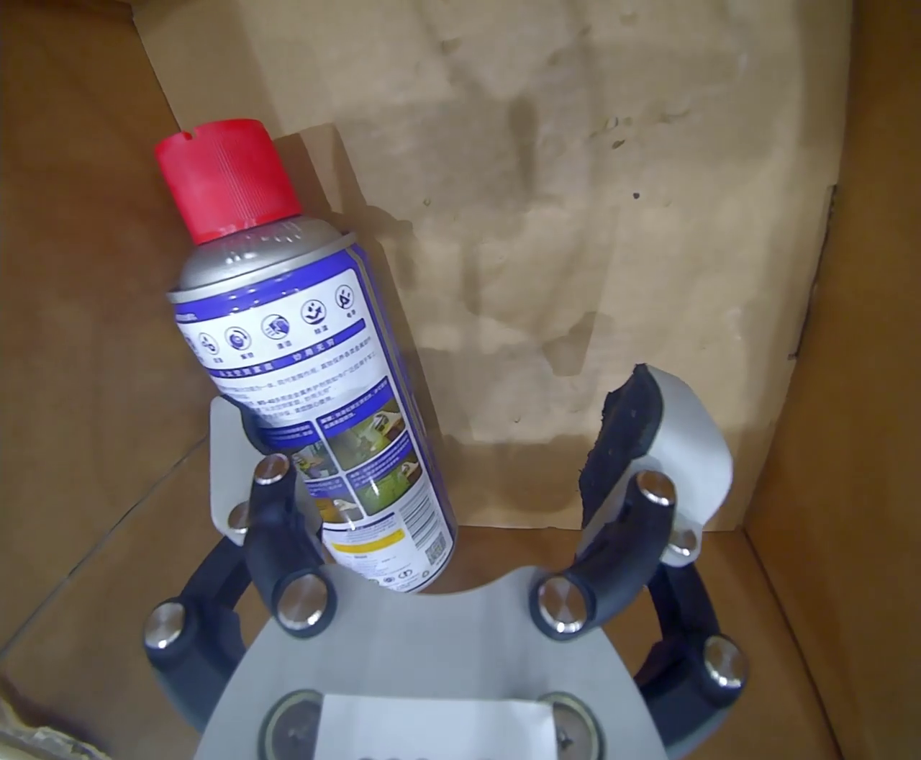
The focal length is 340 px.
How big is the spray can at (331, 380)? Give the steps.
Real size: about 17.9 cm
Opposite edges: (169, 137), (448, 556)
Size in the image = sqrt((448 - 169)^2 + (556 - 137)^2) = 503 px
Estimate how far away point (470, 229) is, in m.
0.12
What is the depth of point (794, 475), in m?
0.14
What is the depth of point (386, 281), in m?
0.14
